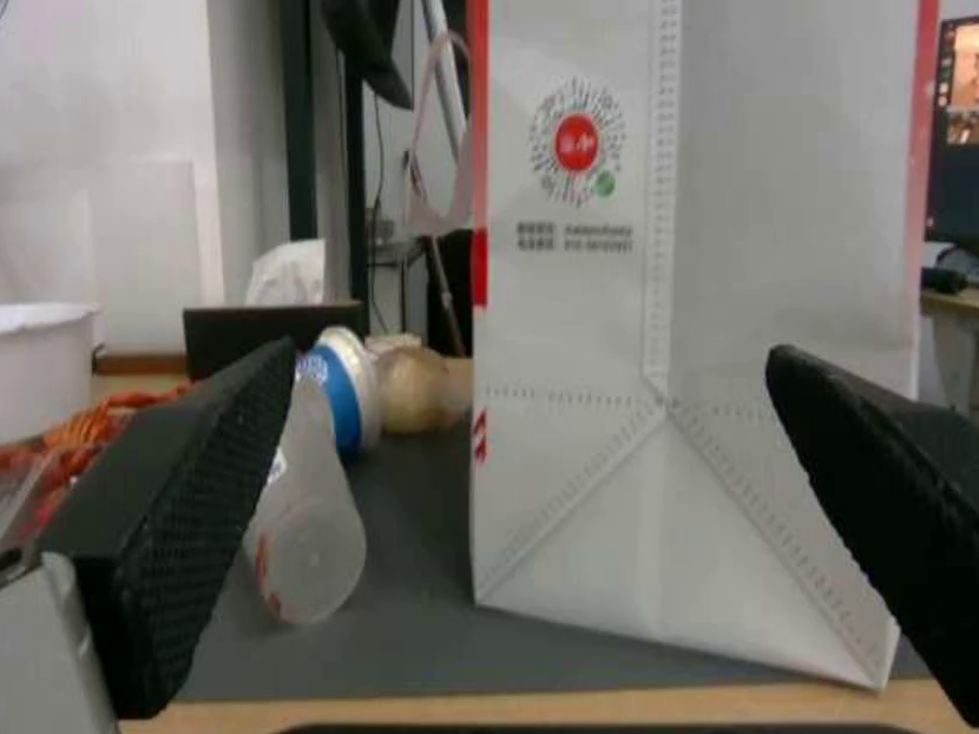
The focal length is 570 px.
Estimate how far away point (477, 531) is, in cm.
30.6
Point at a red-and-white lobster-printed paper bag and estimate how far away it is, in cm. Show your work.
Location: (700, 92)
Edges: (475, 269), (915, 297)
Apparent size = √((915 - 475)² + (297 - 269)²) = 441 px
Real size ≈ 18.9 cm
Depth = focal length · real size / apparent size = 570 · 18.9 / 441 = 24.4 cm
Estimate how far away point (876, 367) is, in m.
0.236
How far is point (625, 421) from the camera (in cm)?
27.8
